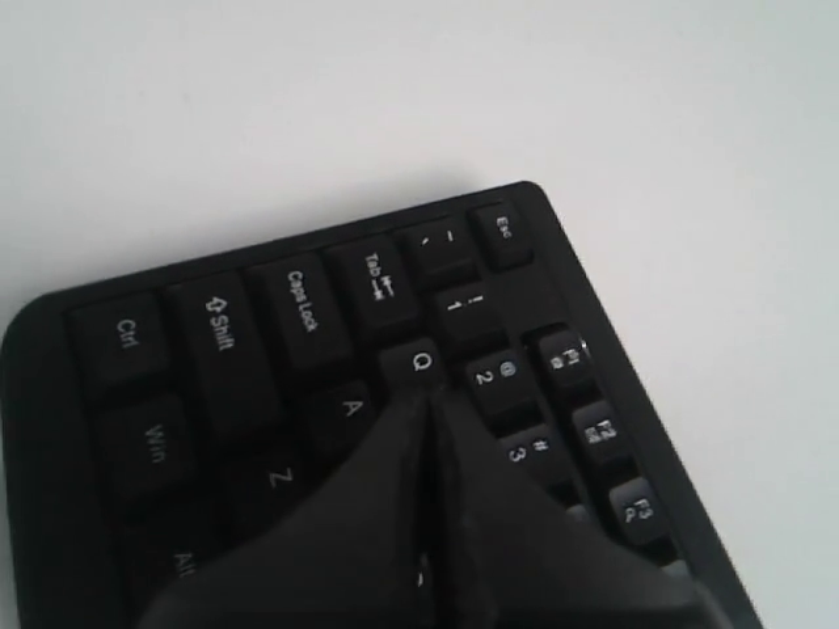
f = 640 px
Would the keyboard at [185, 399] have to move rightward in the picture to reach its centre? Yes
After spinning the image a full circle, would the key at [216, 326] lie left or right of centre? Left
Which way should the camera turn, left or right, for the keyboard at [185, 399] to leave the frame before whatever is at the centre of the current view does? Right
